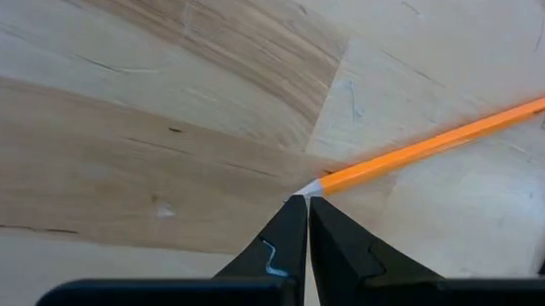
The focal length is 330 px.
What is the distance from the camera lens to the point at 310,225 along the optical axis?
0.092 m

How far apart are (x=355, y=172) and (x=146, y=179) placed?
0.075m

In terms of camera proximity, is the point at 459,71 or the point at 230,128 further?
the point at 459,71

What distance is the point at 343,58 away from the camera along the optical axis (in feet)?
0.361

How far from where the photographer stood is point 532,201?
0.617 ft

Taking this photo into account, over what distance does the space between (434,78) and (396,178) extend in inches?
1.73

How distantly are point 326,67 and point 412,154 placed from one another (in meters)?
0.055

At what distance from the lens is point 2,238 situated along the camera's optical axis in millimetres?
91

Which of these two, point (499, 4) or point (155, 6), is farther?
point (499, 4)

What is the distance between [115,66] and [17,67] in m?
0.022

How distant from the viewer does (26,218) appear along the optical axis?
92mm

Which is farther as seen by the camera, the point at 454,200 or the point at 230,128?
the point at 454,200

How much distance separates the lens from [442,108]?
0.135m

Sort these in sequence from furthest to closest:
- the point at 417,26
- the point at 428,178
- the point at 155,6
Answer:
the point at 428,178 → the point at 417,26 → the point at 155,6

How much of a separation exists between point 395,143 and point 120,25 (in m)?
0.105

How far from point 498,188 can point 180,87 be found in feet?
0.557

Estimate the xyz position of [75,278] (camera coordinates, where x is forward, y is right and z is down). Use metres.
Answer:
(0.105, -0.063, 0.040)

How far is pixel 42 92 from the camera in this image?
0.083 metres

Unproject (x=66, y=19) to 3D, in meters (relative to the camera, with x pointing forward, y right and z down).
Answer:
(0.079, -0.050, -0.032)

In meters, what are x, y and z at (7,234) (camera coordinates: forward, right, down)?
(0.091, -0.074, 0.023)

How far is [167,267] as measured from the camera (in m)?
0.114

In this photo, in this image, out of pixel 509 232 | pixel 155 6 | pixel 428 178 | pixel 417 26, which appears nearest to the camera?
pixel 155 6

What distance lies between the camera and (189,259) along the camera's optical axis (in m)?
0.116
